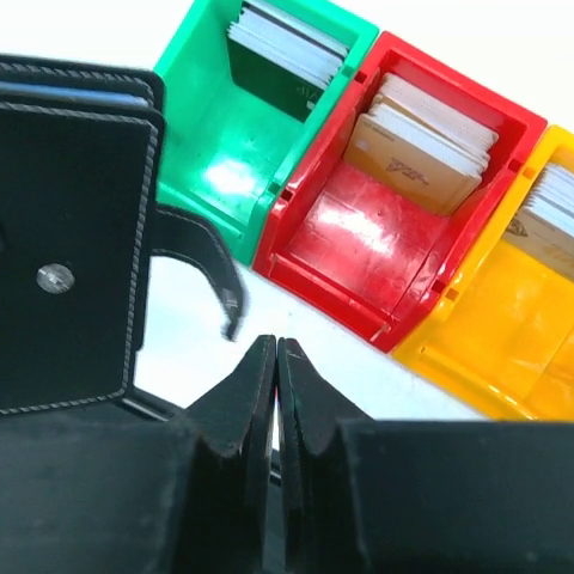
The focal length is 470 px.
how far is the black stitched leather wallet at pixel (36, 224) in front of gripper along the direction its pointing
Answer: 0.8cm.
aligned with the black stitched leather wallet within 3.7cm?
Answer: No
